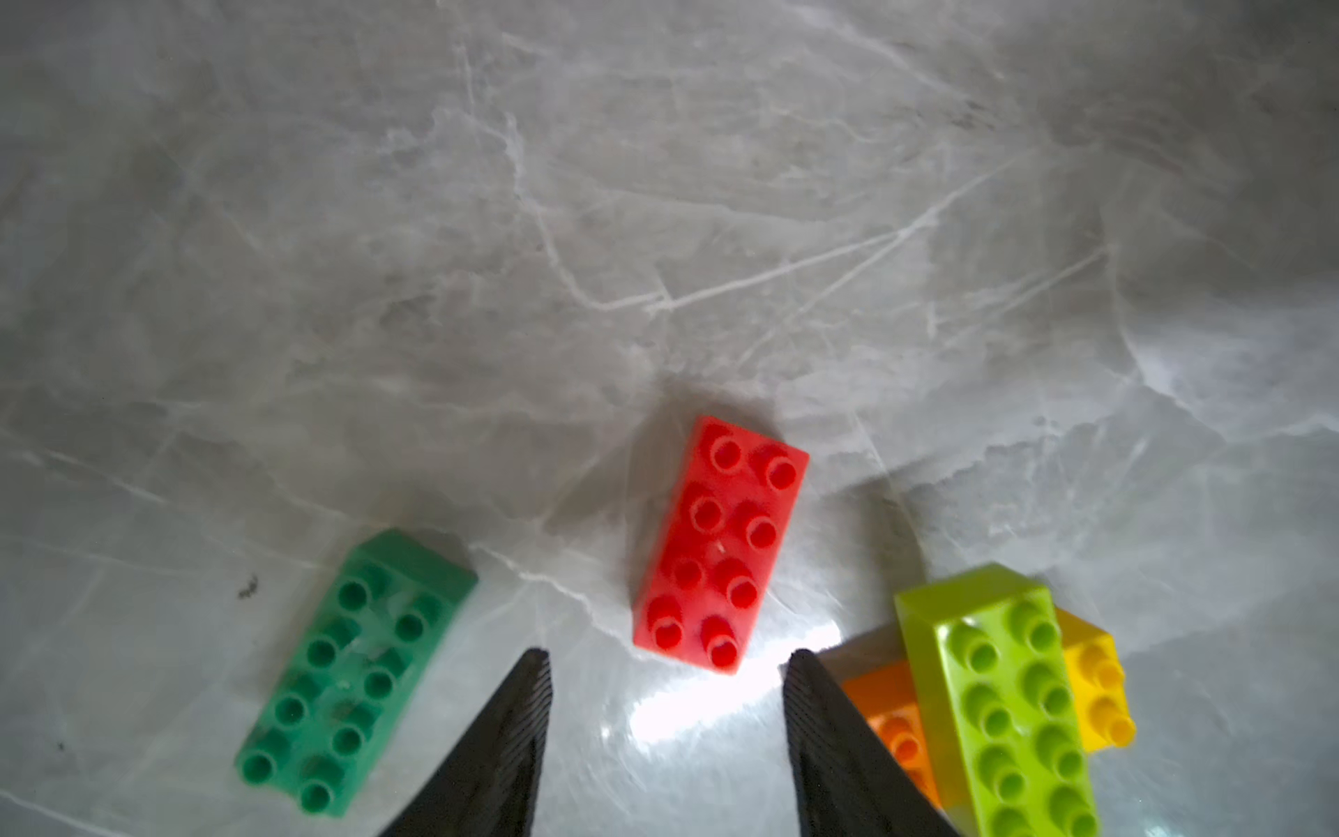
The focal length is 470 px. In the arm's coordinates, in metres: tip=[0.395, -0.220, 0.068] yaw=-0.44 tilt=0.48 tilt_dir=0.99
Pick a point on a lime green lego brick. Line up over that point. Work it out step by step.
Lime green lego brick: at (323, 730)
Spot straight below the gripper: (658, 611)
Error right in the picture ≈ -0.089 m
Error up in the picture ≈ -0.027 m
Picture right, in the arm's axes = (cos(yaw), sin(yaw)) = (cos(-0.44), sin(-0.44)) = (0.905, -0.426)
Picture up, in the arm's axes = (-sin(yaw), cos(yaw)) = (0.426, 0.905)
Move = error right * picture right + error up * picture up = -0.089 * (0.905, -0.426) + (-0.027) * (0.426, 0.905) = (-0.092, 0.013) m
Goal = tip + move = (0.395, -0.220) + (-0.092, 0.013) = (0.303, -0.207) m
Distance to move = sqrt((-0.092)^2 + 0.013^2) = 0.093 m
Lined up before the move (within 0.02 m)? 0.093 >= 0.02, so no
